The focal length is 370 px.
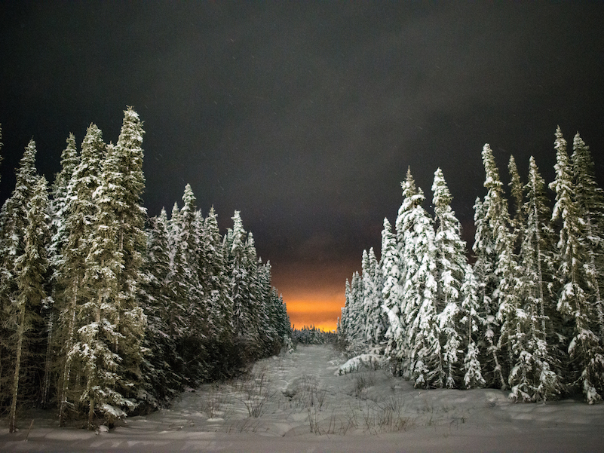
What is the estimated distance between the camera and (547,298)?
2470 centimetres

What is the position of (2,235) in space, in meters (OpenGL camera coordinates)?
(-19.34, -0.60, -24.46)

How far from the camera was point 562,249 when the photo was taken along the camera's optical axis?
75.4ft

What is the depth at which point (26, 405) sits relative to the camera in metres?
22.1

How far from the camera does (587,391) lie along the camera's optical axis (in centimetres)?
1962

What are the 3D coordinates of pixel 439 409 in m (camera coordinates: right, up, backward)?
(7.69, -10.21, -20.43)

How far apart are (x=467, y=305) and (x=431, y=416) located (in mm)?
11548

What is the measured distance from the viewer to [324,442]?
40.0 feet

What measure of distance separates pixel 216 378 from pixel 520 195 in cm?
2983

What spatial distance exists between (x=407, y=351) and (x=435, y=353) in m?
3.76

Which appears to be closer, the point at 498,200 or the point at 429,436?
the point at 429,436

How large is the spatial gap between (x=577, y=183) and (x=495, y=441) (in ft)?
68.9

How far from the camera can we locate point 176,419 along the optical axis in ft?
62.0

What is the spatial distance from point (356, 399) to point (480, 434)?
13649 mm

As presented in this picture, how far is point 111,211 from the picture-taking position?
1750 centimetres

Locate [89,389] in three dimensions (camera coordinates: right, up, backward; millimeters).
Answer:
(-8699, -6678, -15400)

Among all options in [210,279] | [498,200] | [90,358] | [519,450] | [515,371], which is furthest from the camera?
[210,279]

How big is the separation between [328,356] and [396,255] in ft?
124

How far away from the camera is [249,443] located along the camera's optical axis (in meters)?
12.2

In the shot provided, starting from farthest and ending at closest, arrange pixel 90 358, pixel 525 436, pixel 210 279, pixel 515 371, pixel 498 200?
pixel 210 279 > pixel 498 200 > pixel 515 371 > pixel 90 358 > pixel 525 436

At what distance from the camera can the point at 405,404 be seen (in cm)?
2298

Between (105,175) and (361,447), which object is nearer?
(361,447)

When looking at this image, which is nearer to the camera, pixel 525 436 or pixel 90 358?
pixel 525 436
